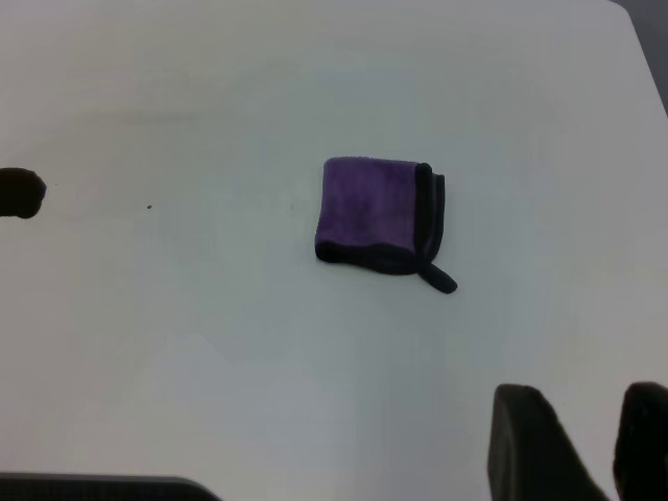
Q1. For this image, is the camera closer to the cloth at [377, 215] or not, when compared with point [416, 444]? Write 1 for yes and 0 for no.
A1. 0

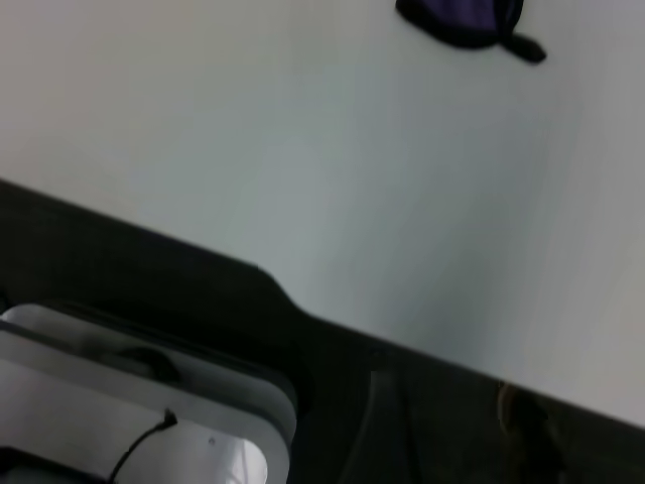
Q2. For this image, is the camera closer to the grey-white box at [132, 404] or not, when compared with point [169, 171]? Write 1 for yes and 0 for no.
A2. 0

